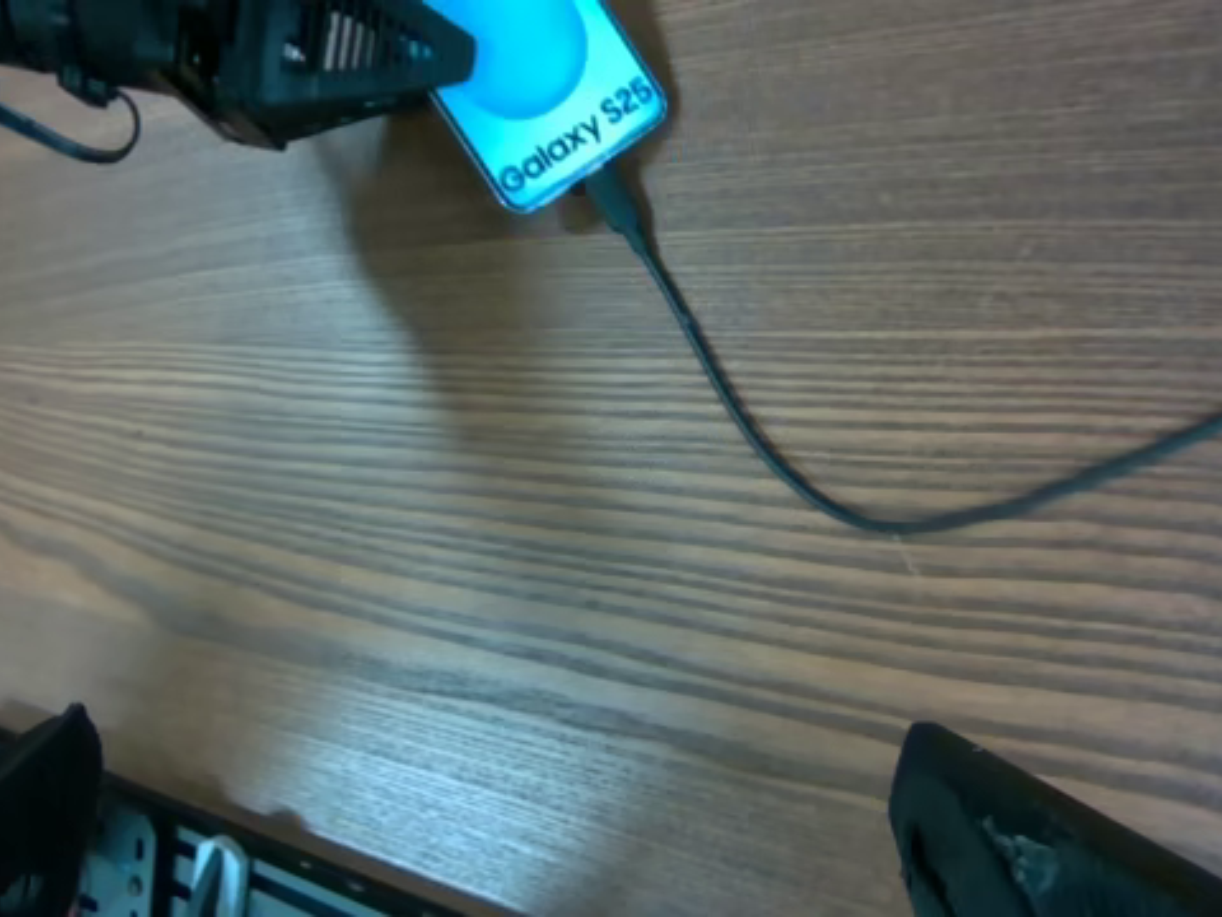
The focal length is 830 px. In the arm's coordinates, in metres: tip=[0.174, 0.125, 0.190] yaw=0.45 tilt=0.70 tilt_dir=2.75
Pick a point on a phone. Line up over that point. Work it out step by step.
Phone: pixel (558, 103)
Spot straight below the gripper: (797, 603)
Offset right in the image ≈ -0.073 m
Offset up in the image ≈ 0.174 m
Image right, in the arm's axes = (cos(yaw), sin(yaw)) = (cos(0.45), sin(0.45)) = (0.900, 0.435)
Image up, in the arm's axes = (-sin(yaw), cos(yaw)) = (-0.435, 0.900)
Move = offset right × image right + offset up × image up = -0.073 × (0.900, 0.435) + 0.174 × (-0.435, 0.900) = (-0.141, 0.125) m
New position = tip + move = (0.174, 0.125) + (-0.141, 0.125) = (0.033, 0.250) m
Length of the move = √((-0.141)² + 0.125²) = 0.188 m
Already lined up (within 0.02 m)? 0.188 ≥ 0.02, so no
